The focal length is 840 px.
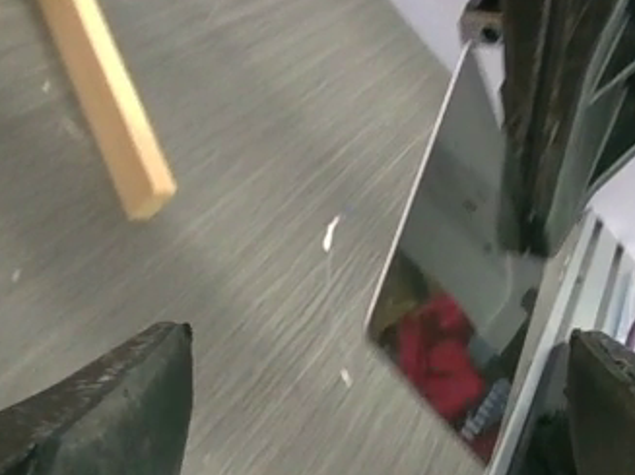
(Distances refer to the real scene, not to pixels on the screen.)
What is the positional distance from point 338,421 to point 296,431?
1.12 inches

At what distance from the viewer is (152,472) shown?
13.0 centimetres

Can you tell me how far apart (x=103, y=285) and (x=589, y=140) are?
221 mm

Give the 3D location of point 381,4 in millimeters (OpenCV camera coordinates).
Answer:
(53, -186, 671)

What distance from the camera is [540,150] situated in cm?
18.0

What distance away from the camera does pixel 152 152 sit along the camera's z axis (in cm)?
37.5

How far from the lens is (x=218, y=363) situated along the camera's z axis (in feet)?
1.201

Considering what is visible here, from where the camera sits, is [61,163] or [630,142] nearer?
[630,142]

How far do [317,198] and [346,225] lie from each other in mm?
23

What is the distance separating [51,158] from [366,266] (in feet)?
0.597

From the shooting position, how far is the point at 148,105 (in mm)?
427

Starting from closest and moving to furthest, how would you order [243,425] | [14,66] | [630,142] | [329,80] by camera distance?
1. [630,142]
2. [243,425]
3. [14,66]
4. [329,80]

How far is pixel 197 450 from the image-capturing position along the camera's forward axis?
33.5 cm

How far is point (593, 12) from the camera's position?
0.181 metres

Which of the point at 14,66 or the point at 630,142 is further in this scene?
the point at 14,66

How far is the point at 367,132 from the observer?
55.3cm

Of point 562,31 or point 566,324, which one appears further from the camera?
point 566,324

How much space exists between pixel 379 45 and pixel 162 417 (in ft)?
1.739

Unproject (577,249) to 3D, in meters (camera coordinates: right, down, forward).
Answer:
(0.214, 0.009, 0.671)

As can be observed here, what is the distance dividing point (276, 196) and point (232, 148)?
35 mm

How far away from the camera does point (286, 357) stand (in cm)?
39.4

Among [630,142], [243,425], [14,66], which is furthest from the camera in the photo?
[14,66]

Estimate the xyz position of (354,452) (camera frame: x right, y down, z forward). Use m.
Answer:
(0.018, 0.100, 0.390)
